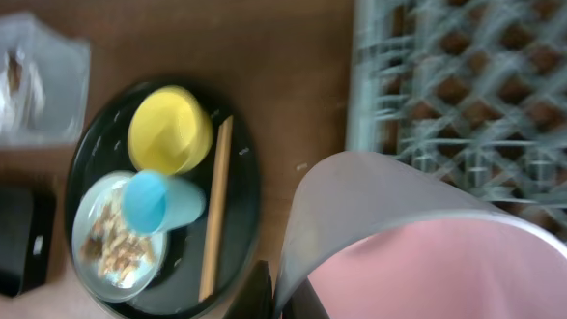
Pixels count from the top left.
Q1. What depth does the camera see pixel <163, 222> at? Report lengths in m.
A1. 0.363 m

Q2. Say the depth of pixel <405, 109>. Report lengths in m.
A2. 0.353 m

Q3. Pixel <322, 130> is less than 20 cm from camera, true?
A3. no

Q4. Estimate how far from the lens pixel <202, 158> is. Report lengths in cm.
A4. 42.7 cm

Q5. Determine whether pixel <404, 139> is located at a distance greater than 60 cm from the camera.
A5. no

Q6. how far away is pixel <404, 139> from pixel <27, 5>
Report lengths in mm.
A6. 809 mm

